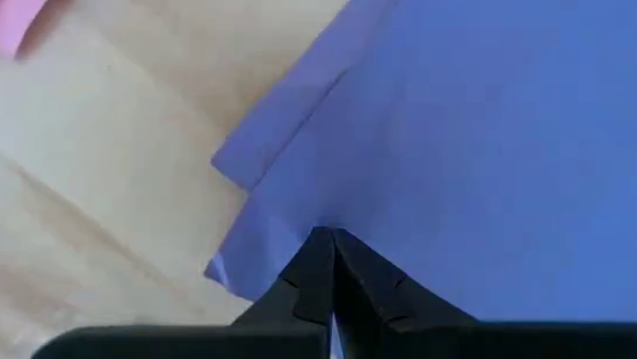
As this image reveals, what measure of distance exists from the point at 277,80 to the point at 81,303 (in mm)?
92

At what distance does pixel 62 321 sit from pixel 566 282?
15.7 centimetres

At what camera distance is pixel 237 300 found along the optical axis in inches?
4.54

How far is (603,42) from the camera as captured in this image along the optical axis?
102 millimetres

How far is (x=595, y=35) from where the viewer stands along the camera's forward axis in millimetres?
102

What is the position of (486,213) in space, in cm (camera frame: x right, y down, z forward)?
(4.8, 1.0, 11.1)

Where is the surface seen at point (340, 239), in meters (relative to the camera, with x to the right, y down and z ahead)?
(0.005, 0.015, 0.096)

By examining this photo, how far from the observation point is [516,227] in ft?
0.37

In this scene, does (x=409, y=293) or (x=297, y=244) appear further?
(x=297, y=244)

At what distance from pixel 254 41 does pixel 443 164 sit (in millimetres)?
62

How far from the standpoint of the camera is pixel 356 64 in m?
0.10

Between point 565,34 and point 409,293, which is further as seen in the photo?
point 565,34

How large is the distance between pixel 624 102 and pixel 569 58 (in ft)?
0.07

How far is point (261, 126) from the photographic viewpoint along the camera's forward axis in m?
0.10

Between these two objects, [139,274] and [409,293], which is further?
[139,274]

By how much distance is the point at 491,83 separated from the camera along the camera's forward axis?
10.4 cm

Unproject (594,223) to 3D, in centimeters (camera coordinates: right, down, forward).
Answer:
(8.0, 1.3, 11.4)

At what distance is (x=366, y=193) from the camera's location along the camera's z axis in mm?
107

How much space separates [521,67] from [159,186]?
105mm

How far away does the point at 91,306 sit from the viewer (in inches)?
4.47

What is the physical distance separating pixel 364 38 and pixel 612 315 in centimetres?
11.4
